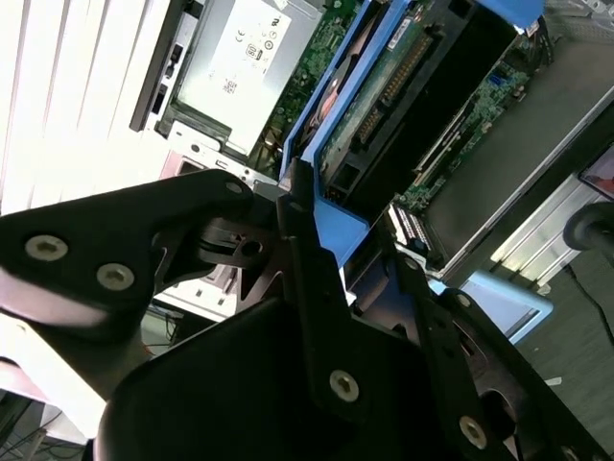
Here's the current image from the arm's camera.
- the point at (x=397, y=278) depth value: 11.6 centimetres
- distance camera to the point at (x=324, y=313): 7.8 centimetres
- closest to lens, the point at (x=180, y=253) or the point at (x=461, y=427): the point at (x=461, y=427)
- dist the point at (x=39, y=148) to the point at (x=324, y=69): 39.5 centimetres
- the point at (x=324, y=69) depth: 43.8 centimetres
